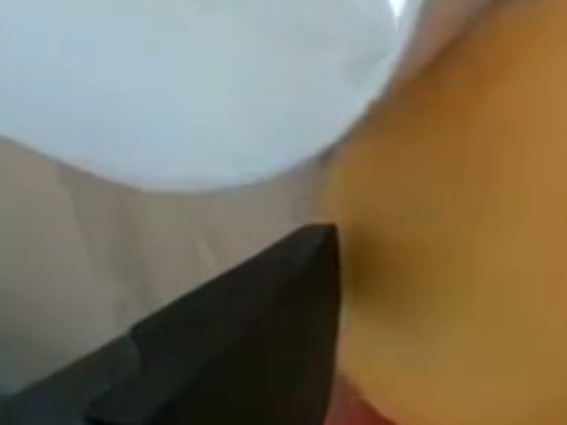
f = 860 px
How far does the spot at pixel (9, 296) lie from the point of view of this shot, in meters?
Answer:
0.199 meters
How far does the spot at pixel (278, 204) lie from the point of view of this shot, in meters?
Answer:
0.171 meters
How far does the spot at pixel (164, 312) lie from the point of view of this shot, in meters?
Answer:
0.086 meters
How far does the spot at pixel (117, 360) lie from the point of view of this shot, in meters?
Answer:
0.077 meters
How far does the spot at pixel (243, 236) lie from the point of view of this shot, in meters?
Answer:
0.175 meters
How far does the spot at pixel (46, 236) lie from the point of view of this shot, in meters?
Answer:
0.192 meters
